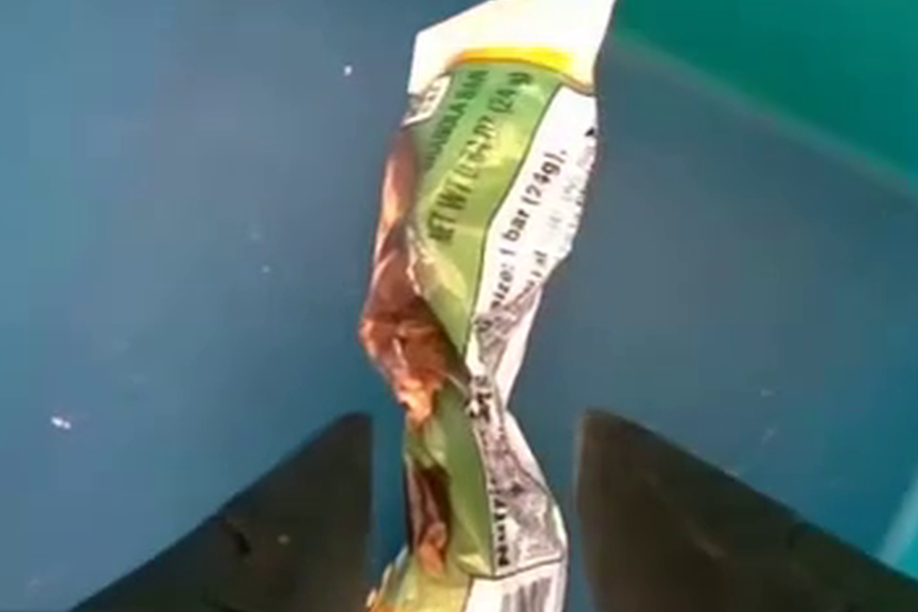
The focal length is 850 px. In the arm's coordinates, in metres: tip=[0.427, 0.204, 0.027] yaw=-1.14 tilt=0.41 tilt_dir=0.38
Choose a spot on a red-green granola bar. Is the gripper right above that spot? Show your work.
Red-green granola bar: pixel (482, 215)
Going straight down, the gripper lands at: (449, 449)
Offset right in the picture ≈ 0.004 m
Offset up in the picture ≈ 0.029 m
Picture right, in the arm's axes = (cos(yaw), sin(yaw)) = (cos(-1.14), sin(-1.14)) = (0.418, -0.909)
Picture up, in the arm's axes = (-sin(yaw), cos(yaw)) = (0.909, 0.418)
Move = offset right · picture right + offset up · picture up = 0.004 · (0.418, -0.909) + 0.029 · (0.909, 0.418) = (0.028, 0.008) m
Target = tip + move = (0.427, 0.204) + (0.028, 0.008) = (0.455, 0.212) m
Length of the move = √(0.028² + 0.008²) = 0.029 m
Lined up (within 0.02 m)? 0.029 ≥ 0.02, so no
